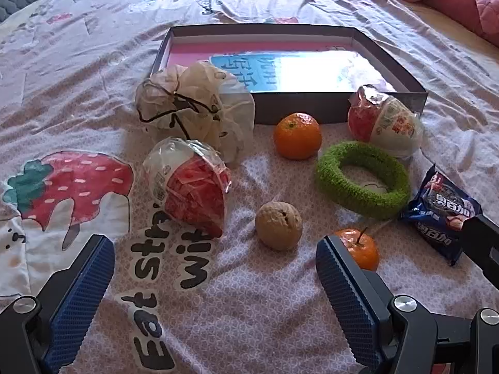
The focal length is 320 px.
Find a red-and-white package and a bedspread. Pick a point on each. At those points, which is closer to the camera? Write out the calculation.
Red-and-white package: at (190, 179), depth ~ 19.1 cm
Bedspread: at (216, 344), depth ~ 15.5 cm
Depths: 15.5 < 19.1
Closer: bedspread
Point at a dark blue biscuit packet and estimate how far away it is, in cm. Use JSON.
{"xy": [439, 209], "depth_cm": 19.0}
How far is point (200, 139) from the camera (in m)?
0.24
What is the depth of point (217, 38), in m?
0.47
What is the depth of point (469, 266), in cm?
17.2
